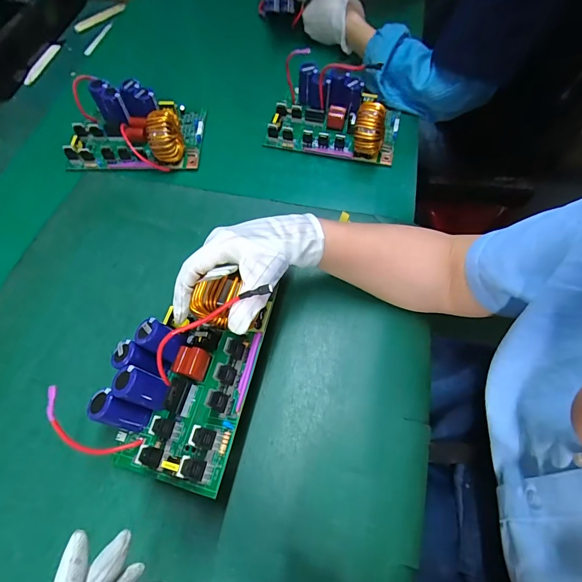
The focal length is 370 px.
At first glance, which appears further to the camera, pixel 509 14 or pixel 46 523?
pixel 509 14

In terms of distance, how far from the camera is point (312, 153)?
550 mm

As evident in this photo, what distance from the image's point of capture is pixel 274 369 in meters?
0.397

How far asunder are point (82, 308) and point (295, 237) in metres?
0.275

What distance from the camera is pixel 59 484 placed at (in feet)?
1.146

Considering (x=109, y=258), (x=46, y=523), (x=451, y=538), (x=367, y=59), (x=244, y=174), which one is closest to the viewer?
(x=46, y=523)

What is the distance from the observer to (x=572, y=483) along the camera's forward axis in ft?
0.828

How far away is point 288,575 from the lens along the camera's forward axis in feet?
1.008

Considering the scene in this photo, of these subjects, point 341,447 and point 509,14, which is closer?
point 341,447

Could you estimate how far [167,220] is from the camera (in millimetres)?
492

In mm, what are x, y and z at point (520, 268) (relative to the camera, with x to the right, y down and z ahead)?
(203, -20, 328)

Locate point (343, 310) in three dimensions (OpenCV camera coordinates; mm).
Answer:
(61, 23, 427)

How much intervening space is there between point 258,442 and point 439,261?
267 millimetres

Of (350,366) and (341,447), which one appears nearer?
(341,447)

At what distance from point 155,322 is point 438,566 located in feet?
1.271

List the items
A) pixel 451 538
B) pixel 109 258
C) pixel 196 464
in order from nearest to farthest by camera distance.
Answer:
pixel 196 464, pixel 451 538, pixel 109 258

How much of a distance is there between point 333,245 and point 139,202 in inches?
11.55

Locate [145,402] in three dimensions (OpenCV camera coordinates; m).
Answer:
(-0.137, 0.105, 0.344)

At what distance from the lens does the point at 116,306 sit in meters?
0.438

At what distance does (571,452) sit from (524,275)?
0.471 feet

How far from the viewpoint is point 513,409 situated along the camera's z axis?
0.342 metres

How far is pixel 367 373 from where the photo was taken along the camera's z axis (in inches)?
15.64

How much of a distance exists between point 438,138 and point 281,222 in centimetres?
57.4
